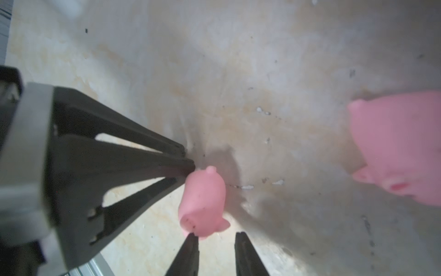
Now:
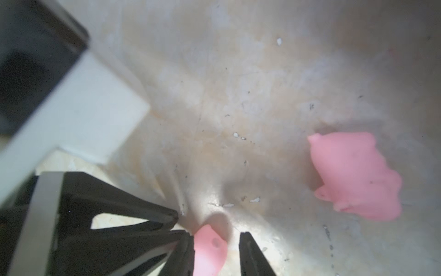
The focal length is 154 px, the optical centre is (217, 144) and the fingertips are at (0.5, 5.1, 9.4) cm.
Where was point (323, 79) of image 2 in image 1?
[367, 40]
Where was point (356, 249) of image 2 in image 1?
[406, 247]
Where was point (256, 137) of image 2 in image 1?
[282, 112]
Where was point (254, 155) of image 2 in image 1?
[279, 131]
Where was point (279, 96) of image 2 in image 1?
[312, 64]
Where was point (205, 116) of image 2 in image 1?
[227, 91]
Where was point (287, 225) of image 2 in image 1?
[316, 214]
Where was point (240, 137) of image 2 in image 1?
[264, 112]
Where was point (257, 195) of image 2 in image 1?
[280, 177]
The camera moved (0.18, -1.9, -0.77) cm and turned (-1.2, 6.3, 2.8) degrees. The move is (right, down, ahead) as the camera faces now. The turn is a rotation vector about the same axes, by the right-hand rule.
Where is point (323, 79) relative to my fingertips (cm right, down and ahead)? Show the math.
Same point in image 1: (367, 40)
Lens distortion: small
With the camera's turn undone = (367, 40) rotated by (1.2, -6.3, -2.8) degrees = (334, 39)
Disparity in y = 39 − 79 = -40 px
Pixels from centre = 39 − 144 = -105 px
Depth = (focal length × move down − pixels from centre × move ahead) / disparity = (154 × (-1.9) − (-105) × (-0.77)) / (-40) = (-292.6 − 80.85) / (-40) = -373.45 / (-40) = 9.3 cm
Right of the camera ≈ 6.5 cm
Down from the camera ≈ -3.7 cm
Offset = (right, down, depth) − fingertips = (6.5, -3.7, 9.3) − (0.5, 5.1, 9.4) = (6.0, -8.8, -0.1) cm
Would the fingertips close on that exact spot? no
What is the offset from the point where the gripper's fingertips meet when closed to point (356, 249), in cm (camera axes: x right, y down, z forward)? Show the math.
Same point in image 1: (406, 247)
Lens distortion: small
With the camera's turn undone = (406, 247) rotated by (1.2, -6.3, -2.8) degrees = (371, 223)
Disparity in y = 223 − 249 = -26 px
Pixels from centre = 223 − 144 = 79 px
Depth = (focal length × move down − pixels from centre × move ahead) / disparity = (154 × (-1.9) − 79 × (-0.77)) / (-26) = (-292.6 − (-60.83)) / (-26) = -231.77 / (-26) = 8.9 cm
Right of the camera ≈ 8.1 cm
Down from the camera ≈ 5.6 cm
Offset = (right, down, depth) − fingertips = (8.1, 5.6, 8.9) − (0.5, 5.1, 9.4) = (7.6, 0.5, -0.5) cm
Would the fingertips close on that exact spot? no
